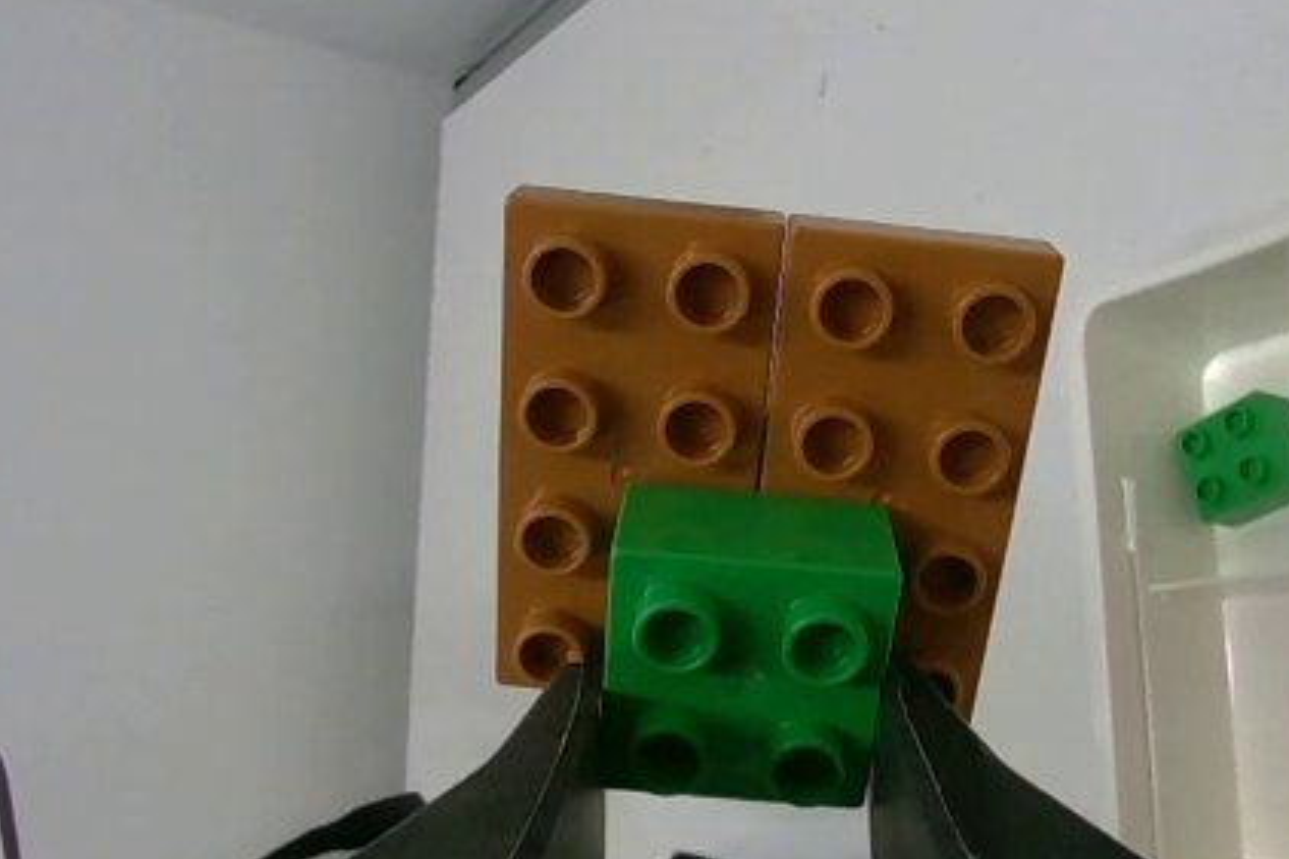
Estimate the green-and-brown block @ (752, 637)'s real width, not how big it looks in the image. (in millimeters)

Something like 30mm.

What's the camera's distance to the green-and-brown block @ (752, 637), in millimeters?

I'd say 130mm.

